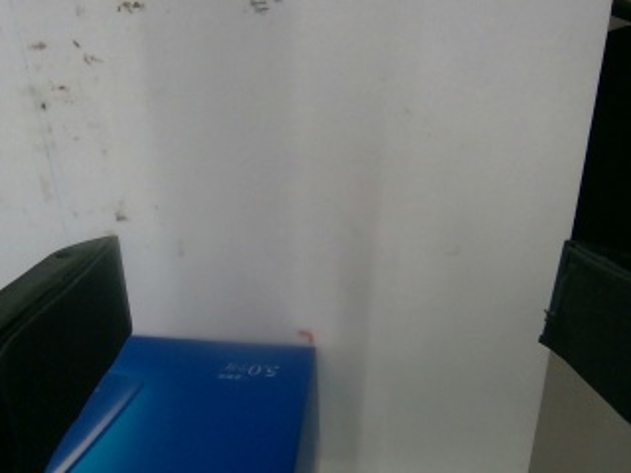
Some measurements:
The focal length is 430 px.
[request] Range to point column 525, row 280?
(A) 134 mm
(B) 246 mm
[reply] (B)
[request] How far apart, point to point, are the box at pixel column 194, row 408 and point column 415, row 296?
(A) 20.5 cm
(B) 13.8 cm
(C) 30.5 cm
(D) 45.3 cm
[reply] (B)
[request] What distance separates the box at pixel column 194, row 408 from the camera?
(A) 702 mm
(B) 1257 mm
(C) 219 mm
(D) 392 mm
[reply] (C)
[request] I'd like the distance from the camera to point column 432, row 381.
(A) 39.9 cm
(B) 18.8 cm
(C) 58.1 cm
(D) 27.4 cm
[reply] (D)
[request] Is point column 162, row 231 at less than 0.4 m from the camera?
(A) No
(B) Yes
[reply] (B)
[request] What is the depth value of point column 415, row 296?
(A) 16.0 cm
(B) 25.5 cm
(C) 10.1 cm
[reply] (B)
